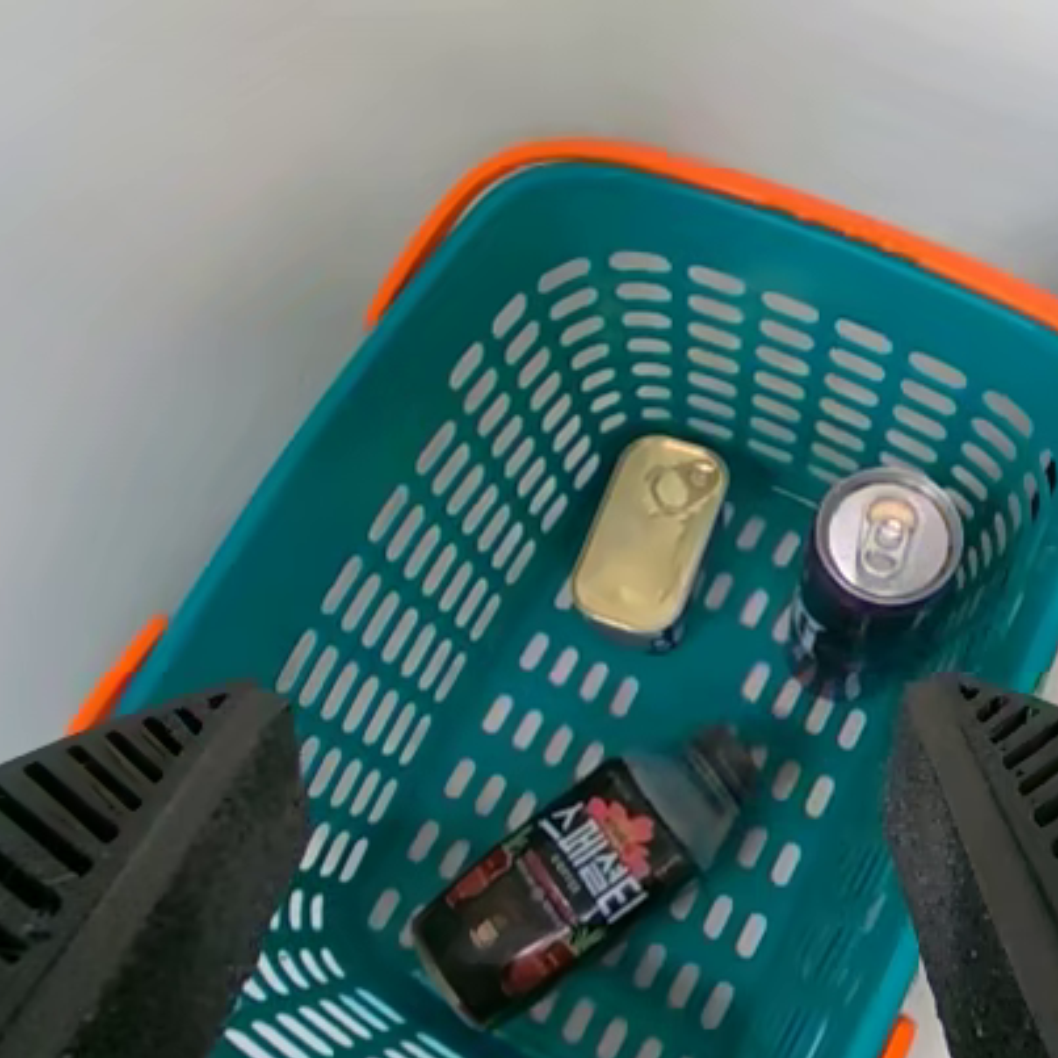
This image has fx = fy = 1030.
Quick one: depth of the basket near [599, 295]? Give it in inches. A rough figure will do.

around 18 in

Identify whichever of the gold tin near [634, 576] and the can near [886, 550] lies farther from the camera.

the gold tin

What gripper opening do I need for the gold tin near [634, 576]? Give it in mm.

around 55 mm

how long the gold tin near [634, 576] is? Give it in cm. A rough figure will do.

around 10 cm

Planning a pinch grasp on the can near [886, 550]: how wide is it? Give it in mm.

around 51 mm

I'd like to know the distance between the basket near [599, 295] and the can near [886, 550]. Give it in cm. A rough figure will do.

around 18 cm

